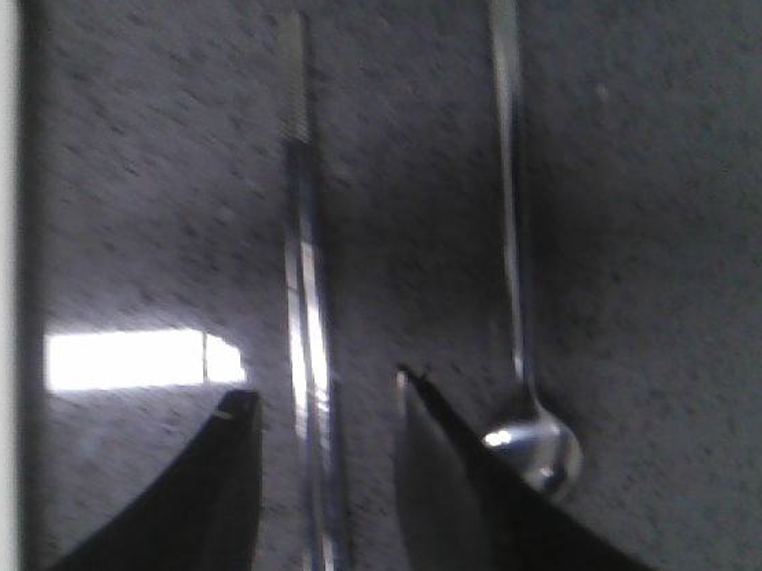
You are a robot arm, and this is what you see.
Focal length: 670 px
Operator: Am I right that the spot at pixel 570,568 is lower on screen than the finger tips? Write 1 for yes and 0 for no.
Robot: 1.
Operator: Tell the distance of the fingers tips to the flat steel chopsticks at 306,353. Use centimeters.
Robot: Approximately 9.6 cm.
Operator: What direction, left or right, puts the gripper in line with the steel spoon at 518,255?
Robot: Right.
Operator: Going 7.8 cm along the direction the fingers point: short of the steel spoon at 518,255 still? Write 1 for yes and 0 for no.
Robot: 1
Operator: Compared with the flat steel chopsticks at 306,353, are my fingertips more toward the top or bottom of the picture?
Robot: Bottom.
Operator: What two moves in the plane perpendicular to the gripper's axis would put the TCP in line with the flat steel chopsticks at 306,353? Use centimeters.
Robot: 0.7 cm left, then 3.3 cm down.
